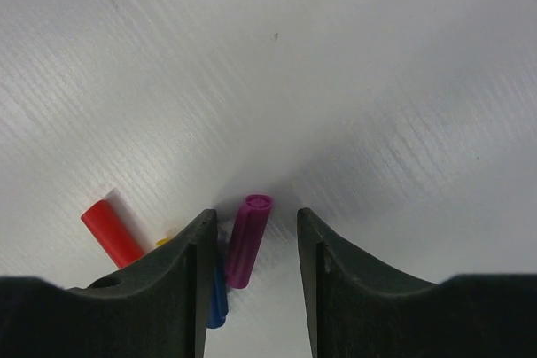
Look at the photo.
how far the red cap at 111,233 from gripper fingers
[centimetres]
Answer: 6.2 cm.
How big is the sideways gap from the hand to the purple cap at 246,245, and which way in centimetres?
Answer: Left 0.4 cm.
